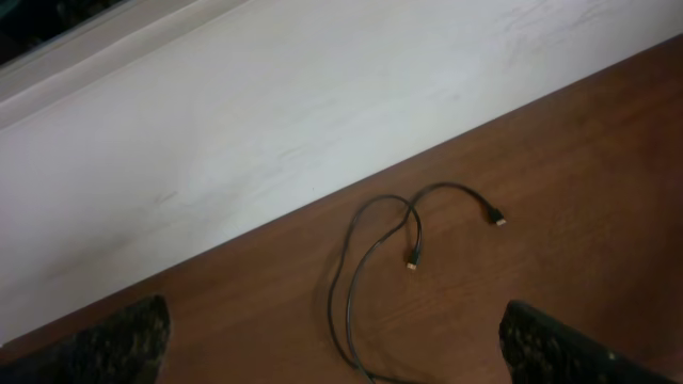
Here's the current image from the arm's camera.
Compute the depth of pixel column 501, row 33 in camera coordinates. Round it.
45 cm

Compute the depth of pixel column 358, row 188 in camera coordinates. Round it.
62 cm

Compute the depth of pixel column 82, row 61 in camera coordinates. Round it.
33 cm

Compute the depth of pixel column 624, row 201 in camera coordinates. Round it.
48 cm

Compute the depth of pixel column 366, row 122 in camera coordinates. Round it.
51 cm

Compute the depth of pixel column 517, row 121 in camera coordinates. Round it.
59 cm

